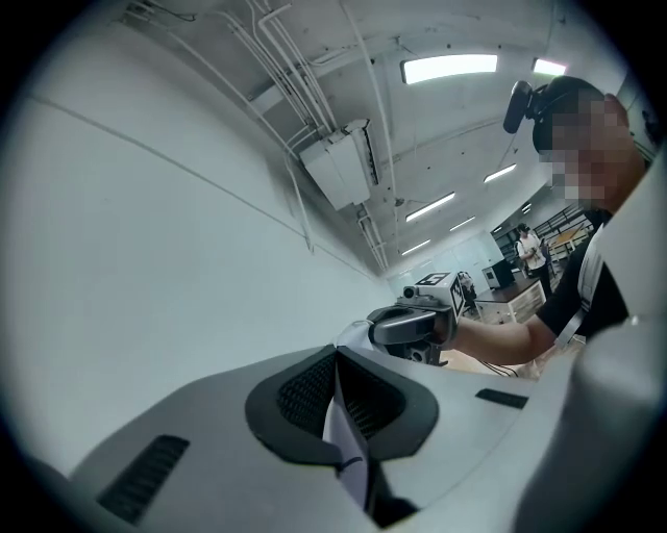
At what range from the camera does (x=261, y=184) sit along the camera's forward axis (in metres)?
0.840

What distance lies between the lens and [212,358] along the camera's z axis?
266mm

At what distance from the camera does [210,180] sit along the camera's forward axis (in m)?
0.464

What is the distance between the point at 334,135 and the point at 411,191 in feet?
8.245

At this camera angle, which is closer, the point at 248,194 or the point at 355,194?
the point at 248,194

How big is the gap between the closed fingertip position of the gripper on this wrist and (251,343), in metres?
0.394

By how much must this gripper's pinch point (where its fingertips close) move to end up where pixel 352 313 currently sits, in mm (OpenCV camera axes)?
(150, 335, 1182)

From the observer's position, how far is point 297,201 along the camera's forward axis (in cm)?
135.5

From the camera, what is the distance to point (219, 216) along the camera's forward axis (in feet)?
1.518

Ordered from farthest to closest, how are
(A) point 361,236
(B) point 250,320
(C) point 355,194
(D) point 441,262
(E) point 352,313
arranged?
(D) point 441,262, (A) point 361,236, (C) point 355,194, (E) point 352,313, (B) point 250,320

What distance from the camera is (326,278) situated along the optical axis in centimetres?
113.3

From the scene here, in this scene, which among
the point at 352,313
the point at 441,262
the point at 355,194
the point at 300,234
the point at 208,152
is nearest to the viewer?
the point at 208,152

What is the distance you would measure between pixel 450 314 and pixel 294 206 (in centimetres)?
126.4

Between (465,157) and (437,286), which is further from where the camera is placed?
(465,157)

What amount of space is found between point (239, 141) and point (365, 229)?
227.4cm

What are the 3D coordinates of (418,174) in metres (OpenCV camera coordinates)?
(1.677, -1.870, 2.638)

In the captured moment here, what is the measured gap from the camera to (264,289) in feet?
1.732

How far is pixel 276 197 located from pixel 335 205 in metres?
1.144

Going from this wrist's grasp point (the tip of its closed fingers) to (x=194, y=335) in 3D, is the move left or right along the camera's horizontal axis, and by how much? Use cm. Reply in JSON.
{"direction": "left", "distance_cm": 30.8}

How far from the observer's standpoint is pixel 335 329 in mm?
880

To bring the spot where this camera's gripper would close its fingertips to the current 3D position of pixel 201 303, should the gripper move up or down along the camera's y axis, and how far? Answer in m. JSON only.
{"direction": "down", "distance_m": 0.031}

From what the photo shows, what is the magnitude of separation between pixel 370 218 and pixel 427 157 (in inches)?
65.52

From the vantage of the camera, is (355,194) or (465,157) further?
(465,157)

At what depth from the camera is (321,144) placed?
4.278ft

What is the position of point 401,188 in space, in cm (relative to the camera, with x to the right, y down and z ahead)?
(141.4, -166.0, 293.7)

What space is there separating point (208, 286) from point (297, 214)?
97.1 cm

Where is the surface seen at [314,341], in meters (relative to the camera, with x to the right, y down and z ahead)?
(-0.087, 0.324, 0.647)
